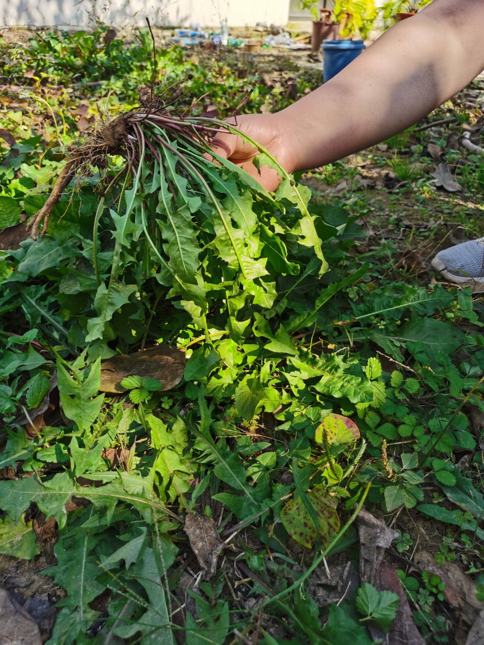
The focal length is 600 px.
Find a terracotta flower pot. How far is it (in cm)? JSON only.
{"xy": [323, 30], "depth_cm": 349.9}
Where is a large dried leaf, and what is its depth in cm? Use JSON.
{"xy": [144, 367], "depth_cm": 101.4}
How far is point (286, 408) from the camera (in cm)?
99.3
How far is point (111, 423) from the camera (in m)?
0.952
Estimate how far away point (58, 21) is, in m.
3.385
